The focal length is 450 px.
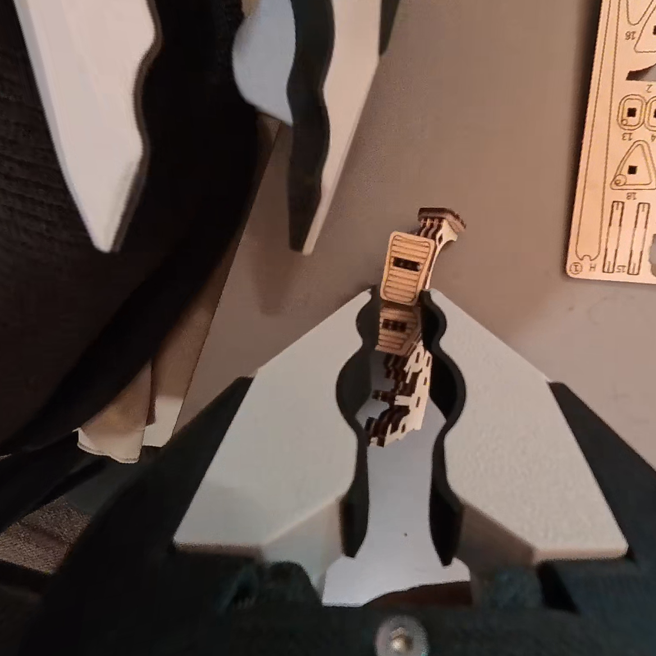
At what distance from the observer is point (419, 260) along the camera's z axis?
146 millimetres

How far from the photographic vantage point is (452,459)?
74 millimetres

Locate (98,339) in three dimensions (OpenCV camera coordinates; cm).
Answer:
(-11.0, 0.6, 25.1)

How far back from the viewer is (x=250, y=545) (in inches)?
2.61

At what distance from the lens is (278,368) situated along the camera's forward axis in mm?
100

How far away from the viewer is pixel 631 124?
0.154 m

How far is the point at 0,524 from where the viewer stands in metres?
0.307

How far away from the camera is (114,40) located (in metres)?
0.101

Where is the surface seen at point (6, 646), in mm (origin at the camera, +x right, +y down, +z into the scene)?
(-126, 129, 208)

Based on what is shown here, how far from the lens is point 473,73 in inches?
6.79

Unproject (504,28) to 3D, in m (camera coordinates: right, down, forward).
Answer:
(0.071, -0.117, 0.168)

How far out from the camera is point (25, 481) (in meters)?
0.334
